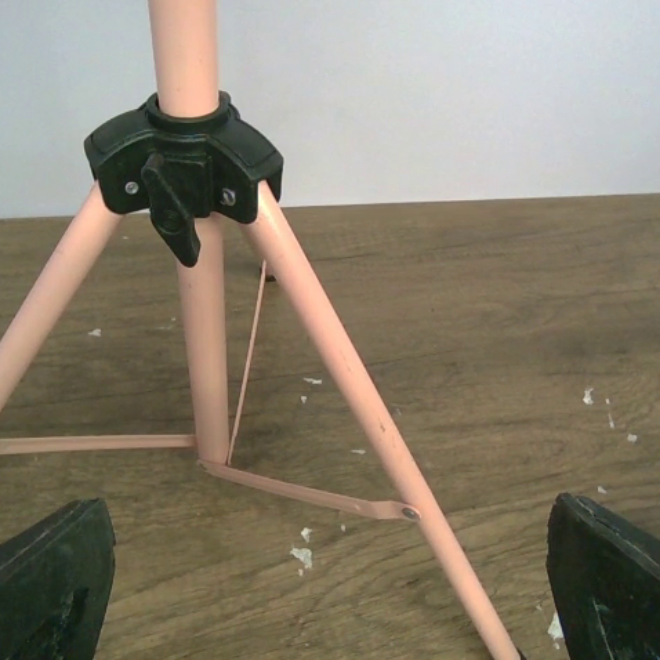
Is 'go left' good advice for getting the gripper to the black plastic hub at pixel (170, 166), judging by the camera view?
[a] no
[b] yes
b
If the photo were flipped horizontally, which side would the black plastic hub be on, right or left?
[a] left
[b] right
b
